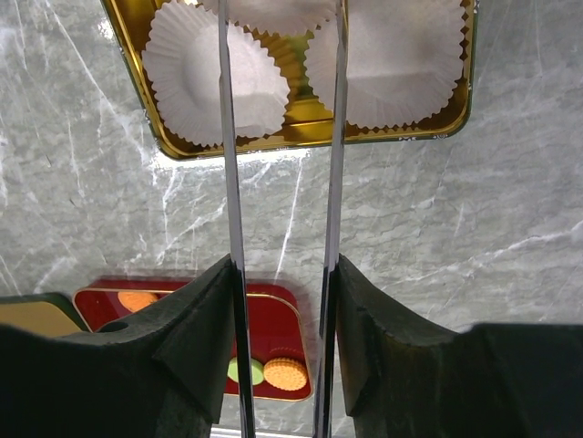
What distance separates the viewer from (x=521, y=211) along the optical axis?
0.251 meters

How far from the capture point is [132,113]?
25.8 cm

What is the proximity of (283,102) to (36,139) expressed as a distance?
0.704ft

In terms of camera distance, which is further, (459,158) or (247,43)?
(459,158)

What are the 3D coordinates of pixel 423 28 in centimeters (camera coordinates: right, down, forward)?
(6.3, -9.5, 17.9)

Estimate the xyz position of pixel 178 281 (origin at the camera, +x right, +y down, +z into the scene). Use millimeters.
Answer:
(-118, 63, 350)

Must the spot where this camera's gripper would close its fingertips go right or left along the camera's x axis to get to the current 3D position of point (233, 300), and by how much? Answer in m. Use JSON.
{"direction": "left", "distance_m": 0.018}

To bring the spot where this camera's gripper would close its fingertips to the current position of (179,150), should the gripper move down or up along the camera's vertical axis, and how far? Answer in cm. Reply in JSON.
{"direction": "up", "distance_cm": 5.8}

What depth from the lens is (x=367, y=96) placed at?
21.2cm

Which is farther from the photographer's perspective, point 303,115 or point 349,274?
point 303,115

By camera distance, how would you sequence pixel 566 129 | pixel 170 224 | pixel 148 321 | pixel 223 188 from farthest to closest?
pixel 170 224
pixel 223 188
pixel 566 129
pixel 148 321

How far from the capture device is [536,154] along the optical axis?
22.8 centimetres

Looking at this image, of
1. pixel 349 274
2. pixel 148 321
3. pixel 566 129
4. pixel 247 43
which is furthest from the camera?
pixel 566 129

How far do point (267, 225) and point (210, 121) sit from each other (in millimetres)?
99

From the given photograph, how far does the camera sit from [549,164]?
0.230 metres

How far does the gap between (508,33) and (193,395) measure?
0.228 metres

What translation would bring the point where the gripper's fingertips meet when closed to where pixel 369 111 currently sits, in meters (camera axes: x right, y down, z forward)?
(0.046, -0.079, 0.056)

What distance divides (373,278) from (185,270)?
6.90 inches

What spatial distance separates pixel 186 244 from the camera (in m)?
0.321

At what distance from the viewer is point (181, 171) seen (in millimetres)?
278

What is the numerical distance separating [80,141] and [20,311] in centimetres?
26.4

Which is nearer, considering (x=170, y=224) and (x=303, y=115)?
(x=303, y=115)

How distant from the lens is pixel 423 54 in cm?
19.1

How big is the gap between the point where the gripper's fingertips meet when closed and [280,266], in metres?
0.171

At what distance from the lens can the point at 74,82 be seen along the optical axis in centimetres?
25.2

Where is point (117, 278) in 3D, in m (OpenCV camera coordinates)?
(-0.185, 0.063, 0.363)

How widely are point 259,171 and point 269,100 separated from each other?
63mm
